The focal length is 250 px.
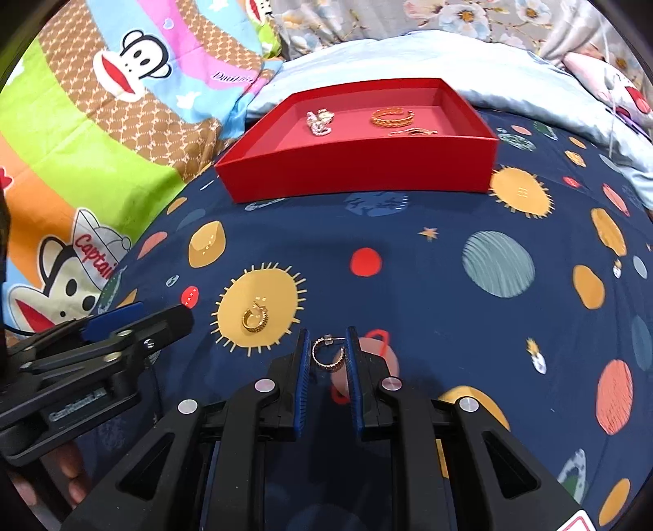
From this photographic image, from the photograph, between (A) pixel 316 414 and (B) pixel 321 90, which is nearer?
(A) pixel 316 414

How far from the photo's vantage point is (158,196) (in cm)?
29.9

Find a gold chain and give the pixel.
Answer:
[412, 131]

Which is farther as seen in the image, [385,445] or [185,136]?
[185,136]

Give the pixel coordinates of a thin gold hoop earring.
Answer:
[326,355]

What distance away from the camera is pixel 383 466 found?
0.092 m

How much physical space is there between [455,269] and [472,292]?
18 mm

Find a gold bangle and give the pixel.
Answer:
(392,116)

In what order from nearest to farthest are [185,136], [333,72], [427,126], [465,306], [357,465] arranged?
1. [357,465]
2. [465,306]
3. [427,126]
4. [185,136]
5. [333,72]

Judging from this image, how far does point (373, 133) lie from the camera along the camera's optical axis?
0.882 ft

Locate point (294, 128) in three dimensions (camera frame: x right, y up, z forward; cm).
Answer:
(-5.1, 21.9, 33.3)

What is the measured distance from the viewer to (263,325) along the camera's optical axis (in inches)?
6.02

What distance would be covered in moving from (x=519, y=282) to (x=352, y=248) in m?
0.113

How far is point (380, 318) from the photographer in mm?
137

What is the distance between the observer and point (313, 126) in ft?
0.984

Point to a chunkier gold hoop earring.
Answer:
(255,318)

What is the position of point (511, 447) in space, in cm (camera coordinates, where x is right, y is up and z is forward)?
(5.1, -4.8, 4.3)

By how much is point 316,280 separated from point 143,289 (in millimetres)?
182

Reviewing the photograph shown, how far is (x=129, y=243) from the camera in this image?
0.269 meters

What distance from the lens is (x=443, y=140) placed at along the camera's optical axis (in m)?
0.144

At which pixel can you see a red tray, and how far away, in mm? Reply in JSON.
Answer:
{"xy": [359, 175], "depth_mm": 187}

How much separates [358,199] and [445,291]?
10.2cm
